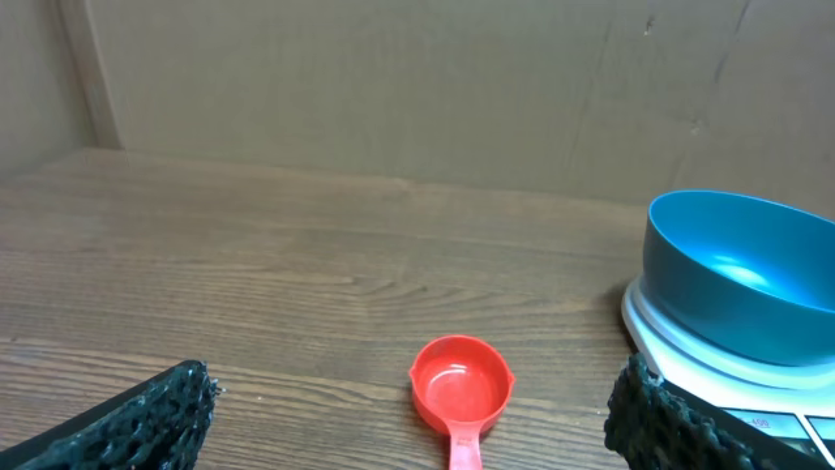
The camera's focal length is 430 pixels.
**Compute the depth of the blue bowl @ (x=737, y=250) in camera coordinates. (in inches) Answer in a sentence.**
The range from the camera to the blue bowl @ (x=737, y=250) is 14.9 inches.

**The white scale @ (x=778, y=397), left or right of the fingertips, and how much (inches)? Answer in a sentence.**
The side offset from the fingertips to the white scale @ (x=778, y=397) works out to 9.6 inches to the right.

**How big is the gap between the gripper tips and the orange-red scoop @ (x=462, y=377) (inches)? Tell me briefly.**
The orange-red scoop @ (x=462, y=377) lies roughly 8.5 inches from the fingertips.

**The blue bowl @ (x=737, y=250), relative to the gripper: left side or right side? Answer in a sentence.**
With respect to the fingers, the blue bowl @ (x=737, y=250) is located on the right.

**how far do I still have to push forward to be even with the white scale @ (x=778, y=397)
(in inches) Answer in a sentence.**
Counting only the direction the gripper points, the white scale @ (x=778, y=397) is ahead of the jaw tips by 5.4 inches.

